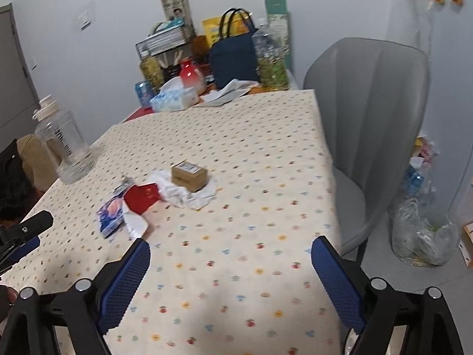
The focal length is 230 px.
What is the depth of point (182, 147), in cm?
46.1
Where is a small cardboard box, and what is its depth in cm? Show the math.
Pixel: (189, 175)
Opposite edges: (171, 169), (206, 183)
Size in the image = √((206 - 171)² + (183 - 169)²) = 38 px
Physical size ≈ 5.6 cm
Distance from the camera = focal length · physical size / size in the image = 230 · 5.6 / 38 = 33.9 cm
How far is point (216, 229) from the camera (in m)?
0.271
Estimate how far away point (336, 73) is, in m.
0.639
